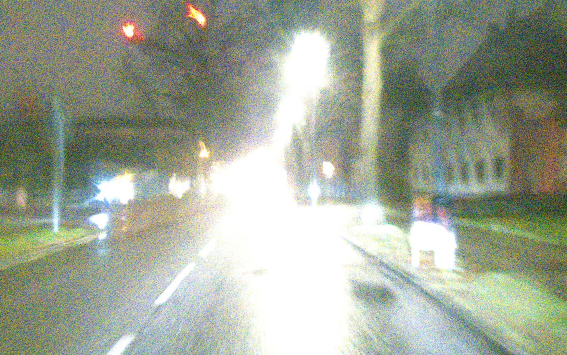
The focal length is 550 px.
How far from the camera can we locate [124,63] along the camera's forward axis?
41.8 m

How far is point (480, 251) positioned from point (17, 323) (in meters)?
8.68

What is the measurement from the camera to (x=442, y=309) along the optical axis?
6.68 metres

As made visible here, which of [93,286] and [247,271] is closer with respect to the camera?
[93,286]

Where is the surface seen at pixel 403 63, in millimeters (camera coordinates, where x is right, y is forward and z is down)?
(3463, 15957, -3121)

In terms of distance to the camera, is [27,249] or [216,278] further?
[27,249]

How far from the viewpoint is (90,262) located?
34.1ft

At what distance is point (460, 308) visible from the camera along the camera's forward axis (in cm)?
648

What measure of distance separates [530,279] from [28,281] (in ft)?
24.1

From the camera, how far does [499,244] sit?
505 inches

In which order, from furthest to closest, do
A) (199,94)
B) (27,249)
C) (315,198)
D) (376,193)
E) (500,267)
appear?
(199,94) > (315,198) > (376,193) > (27,249) > (500,267)

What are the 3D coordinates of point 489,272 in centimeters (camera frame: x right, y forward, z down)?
(317, 850, 140)

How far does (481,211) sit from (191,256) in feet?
46.2

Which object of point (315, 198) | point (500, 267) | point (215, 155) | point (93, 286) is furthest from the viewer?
point (215, 155)

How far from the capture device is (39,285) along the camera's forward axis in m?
8.11

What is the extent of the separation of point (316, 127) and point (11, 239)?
28473 mm

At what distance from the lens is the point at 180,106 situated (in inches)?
1691

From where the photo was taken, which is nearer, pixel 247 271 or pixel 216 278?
pixel 216 278

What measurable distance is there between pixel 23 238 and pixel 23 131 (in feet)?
90.0

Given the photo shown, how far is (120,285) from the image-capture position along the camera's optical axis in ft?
26.5

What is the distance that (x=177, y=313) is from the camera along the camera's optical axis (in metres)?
6.45

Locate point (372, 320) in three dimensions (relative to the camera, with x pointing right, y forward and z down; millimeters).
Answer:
(1011, 6246, 1542)

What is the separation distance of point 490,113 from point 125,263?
109 feet
